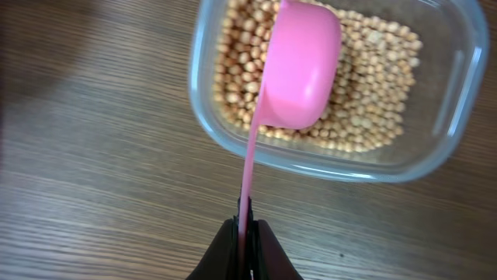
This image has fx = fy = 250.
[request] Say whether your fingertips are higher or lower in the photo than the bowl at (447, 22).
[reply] Lower
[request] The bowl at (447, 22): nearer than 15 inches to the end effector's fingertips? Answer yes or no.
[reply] Yes
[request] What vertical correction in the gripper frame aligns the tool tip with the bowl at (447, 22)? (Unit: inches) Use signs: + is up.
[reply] +2.9
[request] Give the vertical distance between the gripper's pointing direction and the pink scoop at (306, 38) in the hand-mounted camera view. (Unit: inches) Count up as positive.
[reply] +2.6
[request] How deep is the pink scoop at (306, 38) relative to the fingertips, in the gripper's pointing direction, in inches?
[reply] 2.3
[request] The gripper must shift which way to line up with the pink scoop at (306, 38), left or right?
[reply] right
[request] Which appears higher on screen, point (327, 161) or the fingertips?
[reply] Point (327, 161)
